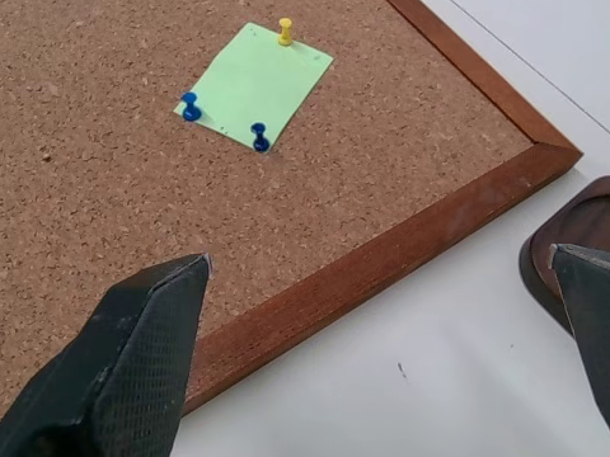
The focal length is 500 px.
So which is further, point 536,24 or point 280,409? Answer: Point 536,24.
Measure the green note near 253,84 to point 121,251, straight line. Answer: About 4.1 inches.
Give the depth of point 392,116 relative to the camera. Answer: About 9.6 inches.
